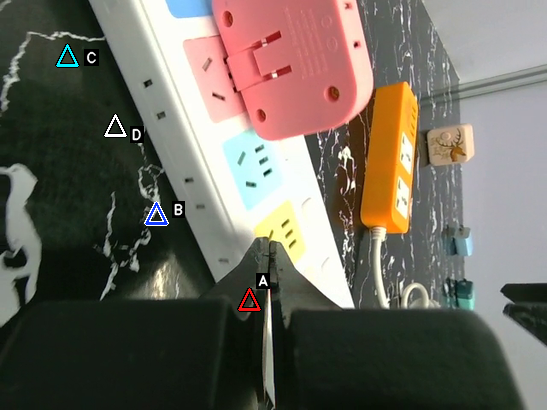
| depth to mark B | 0.151 m |
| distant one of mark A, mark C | mark C |
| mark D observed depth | 0.137 m |
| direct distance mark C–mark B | 0.070 m |
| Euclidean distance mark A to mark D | 0.099 m |
